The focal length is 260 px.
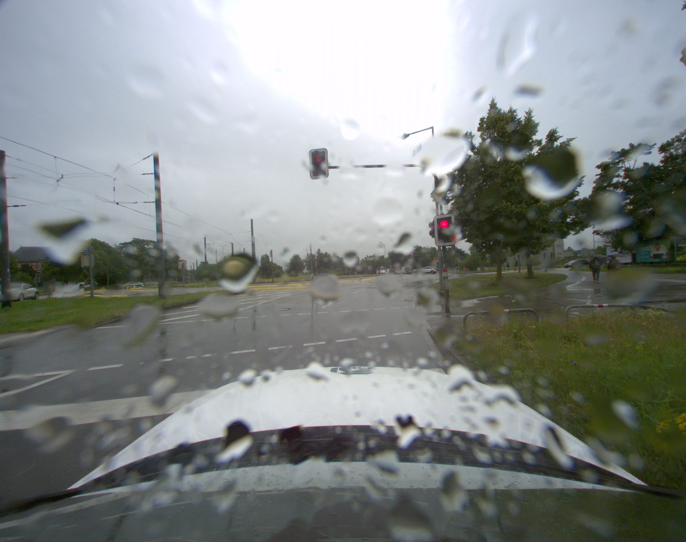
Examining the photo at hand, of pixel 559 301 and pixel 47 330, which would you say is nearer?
pixel 47 330

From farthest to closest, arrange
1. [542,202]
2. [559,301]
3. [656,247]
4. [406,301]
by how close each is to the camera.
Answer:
[656,247], [542,202], [406,301], [559,301]

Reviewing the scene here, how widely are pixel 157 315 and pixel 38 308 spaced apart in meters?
11.7

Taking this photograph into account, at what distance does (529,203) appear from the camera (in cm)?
1516

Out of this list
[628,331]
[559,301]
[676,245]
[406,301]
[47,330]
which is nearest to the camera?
[628,331]

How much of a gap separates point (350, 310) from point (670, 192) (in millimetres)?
45266

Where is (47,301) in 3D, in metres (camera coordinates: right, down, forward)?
(-20.70, 2.15, 17.70)

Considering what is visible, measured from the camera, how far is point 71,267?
170 feet

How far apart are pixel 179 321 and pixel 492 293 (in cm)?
1320

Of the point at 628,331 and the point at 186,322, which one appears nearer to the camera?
the point at 628,331

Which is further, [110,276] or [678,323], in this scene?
[110,276]

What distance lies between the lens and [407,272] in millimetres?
62156

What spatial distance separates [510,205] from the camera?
1658 centimetres

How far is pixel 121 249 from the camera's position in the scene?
73504mm

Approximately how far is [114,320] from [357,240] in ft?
128

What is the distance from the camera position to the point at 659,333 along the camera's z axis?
4.10 metres

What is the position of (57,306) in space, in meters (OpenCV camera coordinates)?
(-17.15, 2.14, 15.17)

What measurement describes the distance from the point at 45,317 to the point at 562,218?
3165 cm

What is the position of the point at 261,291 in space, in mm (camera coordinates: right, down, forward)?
(-6582, 1643, 19506)

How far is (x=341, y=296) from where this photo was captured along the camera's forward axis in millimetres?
14533

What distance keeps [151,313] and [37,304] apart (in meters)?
14.1

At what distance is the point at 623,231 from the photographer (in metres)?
34.4

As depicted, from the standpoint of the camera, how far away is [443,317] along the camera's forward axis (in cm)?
768
